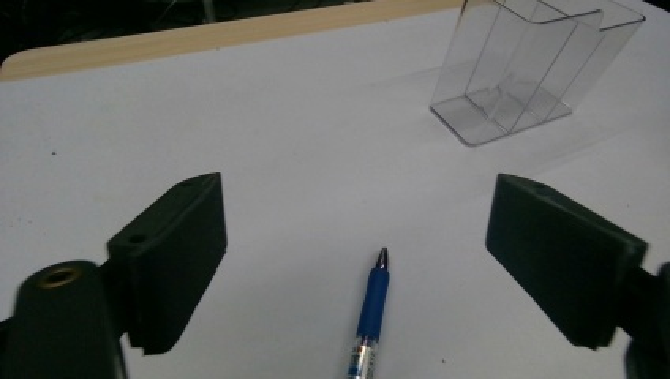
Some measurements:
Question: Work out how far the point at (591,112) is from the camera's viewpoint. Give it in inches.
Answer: 12.6 inches

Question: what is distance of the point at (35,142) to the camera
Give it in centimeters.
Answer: 25.3 centimeters

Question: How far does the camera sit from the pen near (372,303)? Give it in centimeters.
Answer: 18.3 centimeters

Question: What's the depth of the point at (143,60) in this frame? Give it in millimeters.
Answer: 363 millimeters

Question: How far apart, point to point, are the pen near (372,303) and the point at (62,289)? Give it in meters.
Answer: 0.147 meters

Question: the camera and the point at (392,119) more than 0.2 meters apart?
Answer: yep

